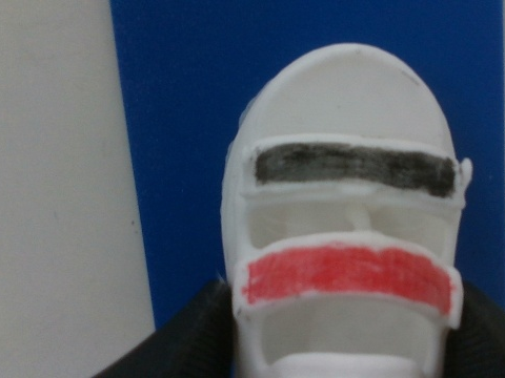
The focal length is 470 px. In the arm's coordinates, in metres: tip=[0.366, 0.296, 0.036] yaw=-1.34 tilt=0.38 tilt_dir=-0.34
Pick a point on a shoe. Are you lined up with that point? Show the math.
Shoe: at (346, 222)
Spot straight below the gripper: (331, 319)
Offset right in the image ≈ -0.004 m
Offset up in the image ≈ 0.028 m
Image right, in the arm's axes = (cos(yaw), sin(yaw)) = (cos(-1.34), sin(-1.34)) = (0.229, -0.973)
Image up, in the arm's axes = (-sin(yaw), cos(yaw)) = (0.973, 0.229)
Move = offset right × image right + offset up × image up = -0.004 × (0.229, -0.973) + 0.028 × (0.973, 0.229) = (0.026, 0.010) m
New position = tip + move = (0.366, 0.296) + (0.026, 0.010) = (0.392, 0.306) m
Distance to move = √(0.026² + 0.010²) = 0.028 m
Lined up (within 0.02 m)? 0.028 ≥ 0.02, so no
